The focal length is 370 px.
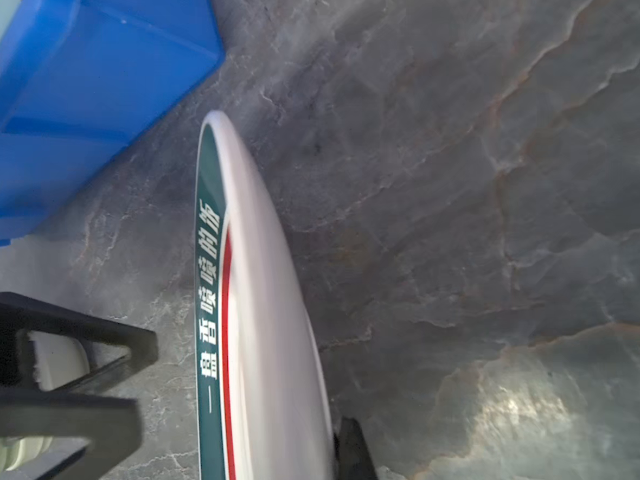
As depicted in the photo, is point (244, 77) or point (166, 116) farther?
point (166, 116)

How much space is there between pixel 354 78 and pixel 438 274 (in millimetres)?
91

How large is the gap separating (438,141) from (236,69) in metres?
0.125

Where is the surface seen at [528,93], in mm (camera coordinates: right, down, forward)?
(76, -50, 133)

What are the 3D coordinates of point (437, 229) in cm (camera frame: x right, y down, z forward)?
(4.9, -0.4, 15.2)

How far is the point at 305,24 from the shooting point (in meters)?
0.181

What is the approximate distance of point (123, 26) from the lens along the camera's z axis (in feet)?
0.507

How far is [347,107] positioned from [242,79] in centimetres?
7.2

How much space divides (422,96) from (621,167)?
0.239 feet

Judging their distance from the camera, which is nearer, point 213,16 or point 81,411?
point 81,411

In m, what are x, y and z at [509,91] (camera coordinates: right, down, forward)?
(0.071, -0.052, 0.136)

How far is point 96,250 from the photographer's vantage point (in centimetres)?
31.3

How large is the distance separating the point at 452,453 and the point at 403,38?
0.543 ft

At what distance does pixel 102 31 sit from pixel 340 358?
0.173 metres

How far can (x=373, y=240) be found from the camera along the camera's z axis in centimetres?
16.7

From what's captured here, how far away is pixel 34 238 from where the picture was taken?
0.383m

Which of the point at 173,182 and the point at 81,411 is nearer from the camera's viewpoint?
the point at 81,411

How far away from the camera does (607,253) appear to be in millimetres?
124

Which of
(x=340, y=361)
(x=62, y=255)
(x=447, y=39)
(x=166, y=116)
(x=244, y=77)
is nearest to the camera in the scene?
(x=447, y=39)

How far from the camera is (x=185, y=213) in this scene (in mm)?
244

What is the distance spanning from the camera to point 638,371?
0.401 ft

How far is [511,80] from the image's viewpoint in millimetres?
135

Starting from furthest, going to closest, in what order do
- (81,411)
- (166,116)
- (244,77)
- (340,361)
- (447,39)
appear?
(166,116) → (244,77) → (340,361) → (447,39) → (81,411)
